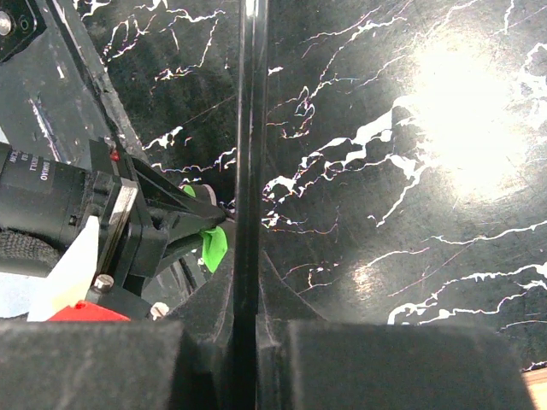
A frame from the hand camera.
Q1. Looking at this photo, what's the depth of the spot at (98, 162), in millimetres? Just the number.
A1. 171

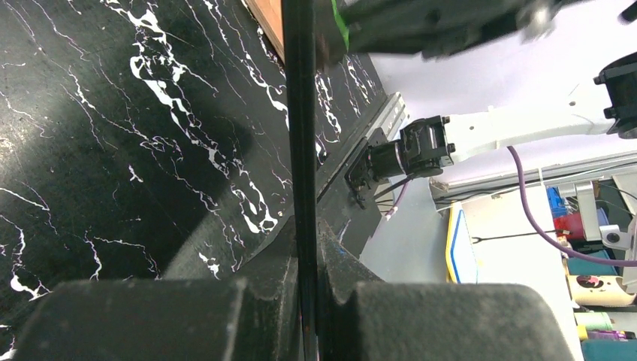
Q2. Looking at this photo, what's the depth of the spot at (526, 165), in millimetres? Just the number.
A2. 757

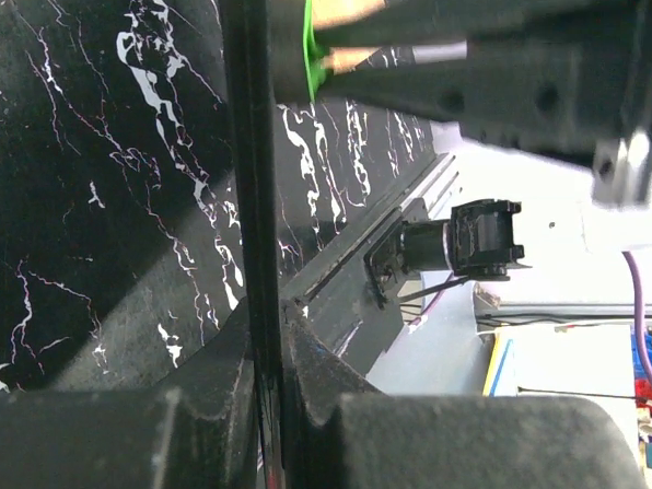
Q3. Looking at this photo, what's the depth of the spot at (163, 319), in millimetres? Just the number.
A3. 288

